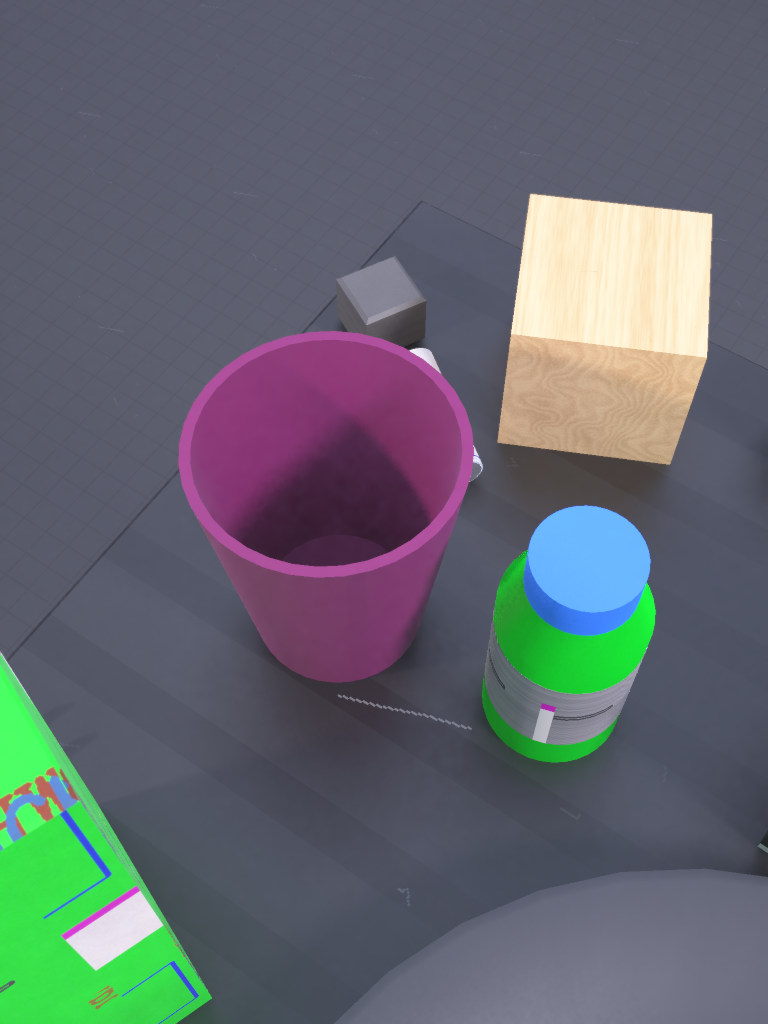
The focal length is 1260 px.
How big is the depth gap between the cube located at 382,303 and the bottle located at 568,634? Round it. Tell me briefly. 5 in farther.
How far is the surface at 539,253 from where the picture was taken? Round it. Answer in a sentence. The surface at 539,253 sits about 16 in away.
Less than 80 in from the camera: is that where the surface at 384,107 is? Yes.
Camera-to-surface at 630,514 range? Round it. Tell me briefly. 17 in.
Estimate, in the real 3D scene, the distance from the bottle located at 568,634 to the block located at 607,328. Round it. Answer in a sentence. It's about 4 in.
